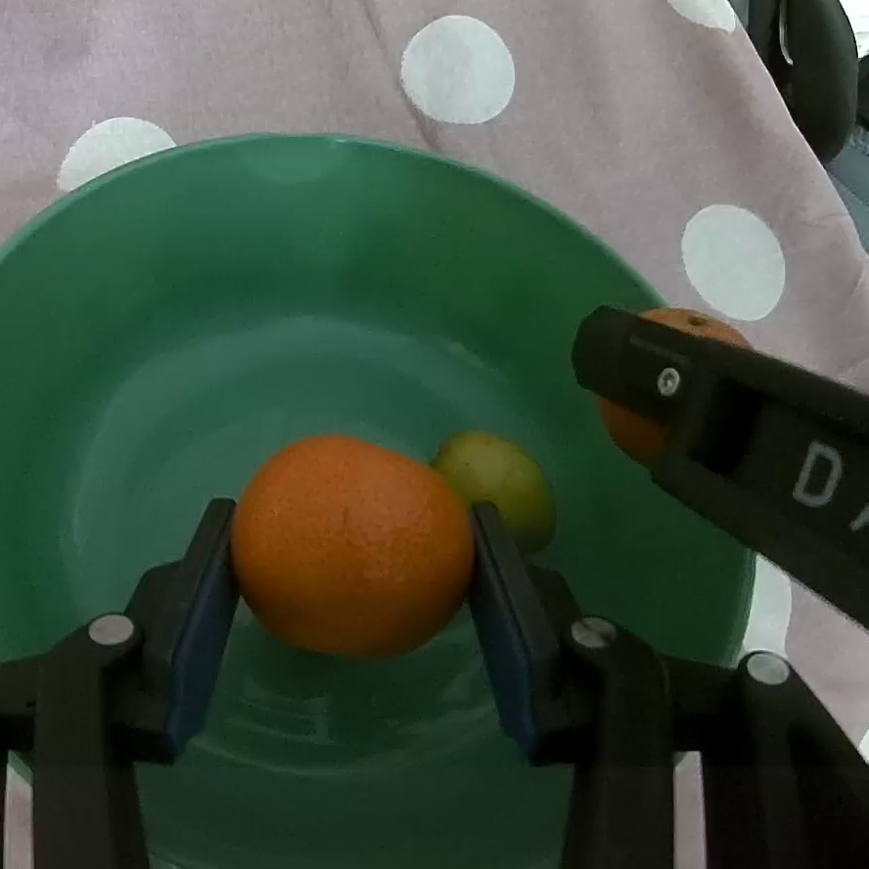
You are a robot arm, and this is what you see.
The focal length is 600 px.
Operator: If you cut out the yellow-green fruit @ [491, 470] and the orange @ [349, 536] and pasted them in a row reversing their left-to-right order, which would be leftmost, the orange @ [349, 536] or the yellow-green fruit @ [491, 470]?
Robot: the yellow-green fruit
Operator: Looking from the camera, should the label 'the yellow-green fruit @ [491, 470] is on the right of the orange @ [349, 536]' be rejected?
Robot: no
Operator: Does the right half of the photo contain less or more of the green bowl @ [224, 302] than the left half?
Robot: less
